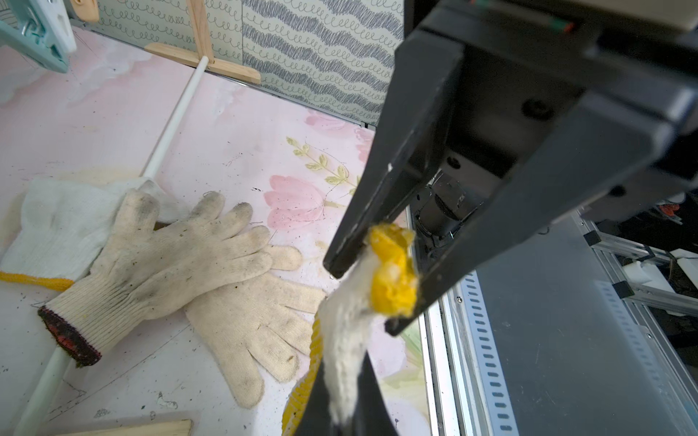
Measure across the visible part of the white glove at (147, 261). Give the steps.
Real span ≈ 11.9 cm
Endpoints: (119, 209), (174, 311)
Apparent span = √((174 − 119)² + (311 − 209)²) = 116 px
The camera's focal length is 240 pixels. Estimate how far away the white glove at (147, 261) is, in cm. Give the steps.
Distance = focal length × real span ÷ apparent span = 240 × 11.9 ÷ 116 = 24.6 cm
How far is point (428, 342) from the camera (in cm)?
35.4
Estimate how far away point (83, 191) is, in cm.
27.2
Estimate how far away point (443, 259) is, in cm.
7.1
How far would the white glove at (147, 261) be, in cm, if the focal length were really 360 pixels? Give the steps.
Distance = focal length × real span ÷ apparent span = 360 × 11.9 ÷ 116 = 36.9 cm
